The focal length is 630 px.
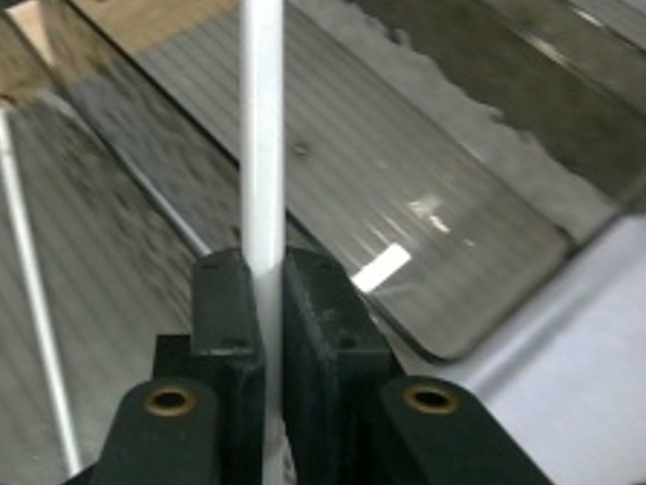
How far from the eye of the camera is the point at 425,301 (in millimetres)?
304

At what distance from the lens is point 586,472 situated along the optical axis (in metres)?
0.279

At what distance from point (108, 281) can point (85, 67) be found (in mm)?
105

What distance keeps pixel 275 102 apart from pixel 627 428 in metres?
0.260

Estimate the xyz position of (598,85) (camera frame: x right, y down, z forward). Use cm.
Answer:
(11.4, -6.6, 29.1)

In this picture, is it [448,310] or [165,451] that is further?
[448,310]

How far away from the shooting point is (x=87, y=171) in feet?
0.967

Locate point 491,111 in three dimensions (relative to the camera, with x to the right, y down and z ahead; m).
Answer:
(0.083, -0.066, 0.338)

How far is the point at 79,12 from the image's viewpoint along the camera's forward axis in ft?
0.849

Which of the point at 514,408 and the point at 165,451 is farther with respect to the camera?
the point at 514,408

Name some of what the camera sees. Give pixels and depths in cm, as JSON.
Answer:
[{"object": "white chopstick", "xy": [263, 85], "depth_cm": 9.4}]

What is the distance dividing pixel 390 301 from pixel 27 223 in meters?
0.175

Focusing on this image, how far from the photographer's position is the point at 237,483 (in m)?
0.074

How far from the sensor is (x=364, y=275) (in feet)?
0.997

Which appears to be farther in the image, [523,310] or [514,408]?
[523,310]

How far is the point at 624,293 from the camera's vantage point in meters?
0.330

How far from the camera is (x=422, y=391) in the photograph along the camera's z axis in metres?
0.070

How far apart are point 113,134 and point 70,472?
6.45 inches
